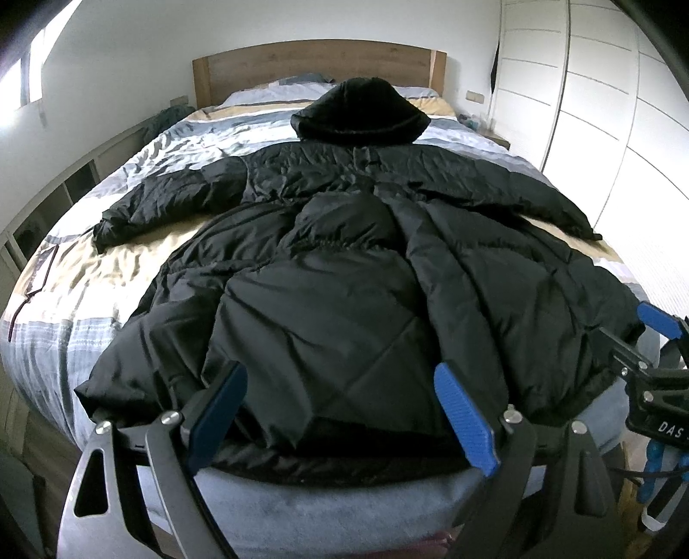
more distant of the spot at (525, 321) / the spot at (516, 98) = The spot at (516, 98)
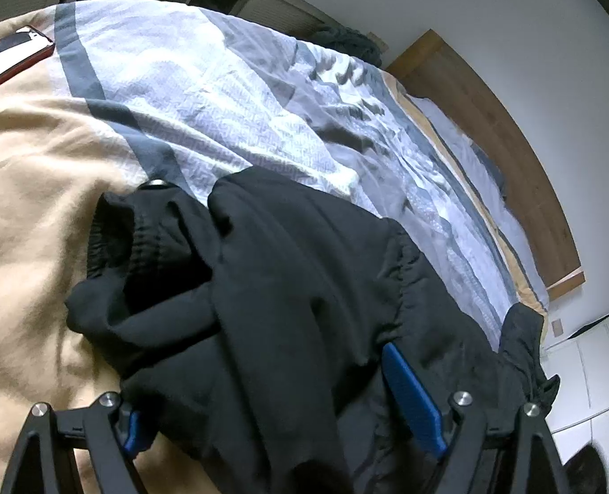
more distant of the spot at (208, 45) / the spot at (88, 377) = The spot at (208, 45)
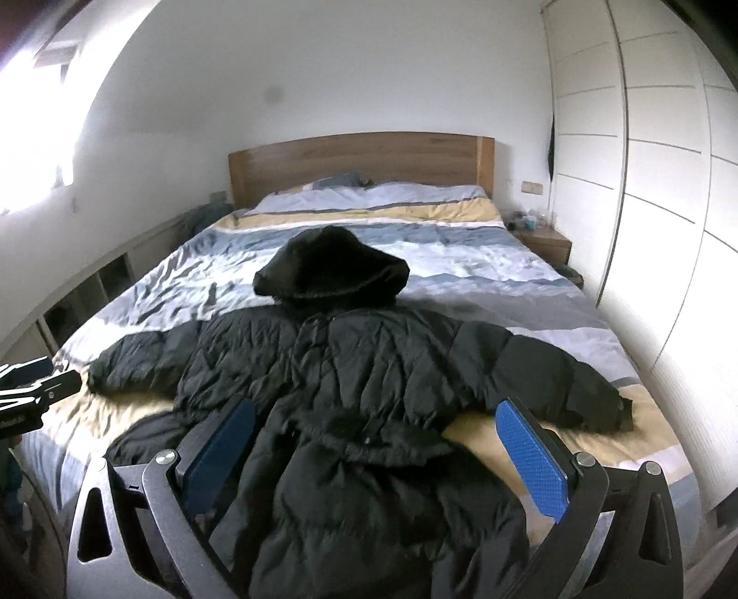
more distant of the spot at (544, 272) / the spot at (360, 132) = The spot at (360, 132)
